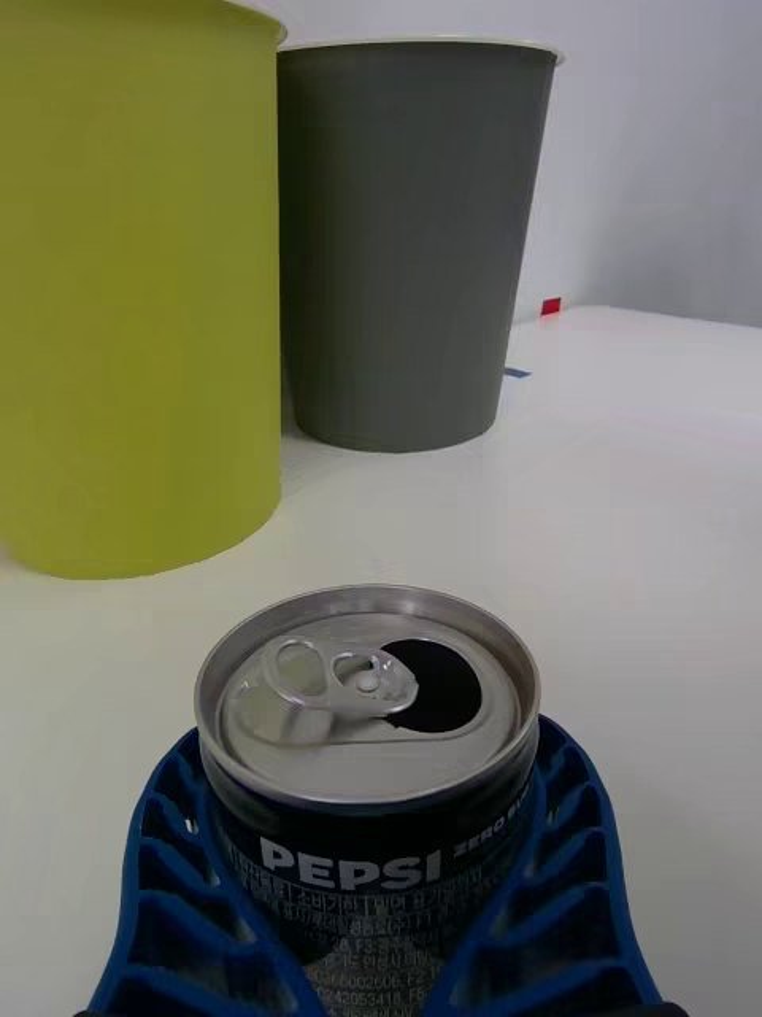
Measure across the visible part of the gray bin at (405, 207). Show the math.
Real size: about 22.7 cm
Edge pixels: (418, 42), (418, 450)
Size in the image = 450 - 42 = 408 px
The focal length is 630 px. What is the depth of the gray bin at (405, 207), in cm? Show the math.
Distance from the camera = focal length * real size / size in the image = 630 * 22.7 / 408 = 35.1 cm
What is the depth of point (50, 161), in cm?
20.8
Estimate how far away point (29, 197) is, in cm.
21.2
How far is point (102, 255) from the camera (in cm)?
23.0
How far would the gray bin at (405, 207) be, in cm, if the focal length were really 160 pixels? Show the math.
Distance from the camera = focal length * real size / size in the image = 160 * 22.7 / 408 = 8.9 cm
